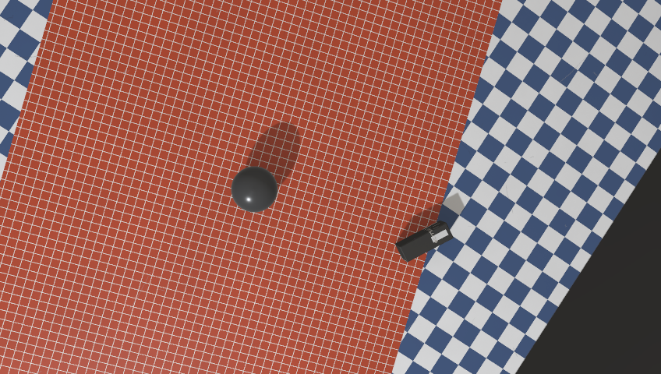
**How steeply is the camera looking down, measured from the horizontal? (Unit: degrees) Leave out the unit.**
85

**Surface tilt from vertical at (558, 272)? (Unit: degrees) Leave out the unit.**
90

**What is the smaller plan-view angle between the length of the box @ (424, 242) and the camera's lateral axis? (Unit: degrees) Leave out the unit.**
27

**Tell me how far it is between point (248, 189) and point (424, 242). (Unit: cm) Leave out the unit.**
17.4

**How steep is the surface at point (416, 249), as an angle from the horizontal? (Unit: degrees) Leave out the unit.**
0

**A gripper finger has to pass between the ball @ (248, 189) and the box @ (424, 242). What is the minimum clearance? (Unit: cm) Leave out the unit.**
12.6

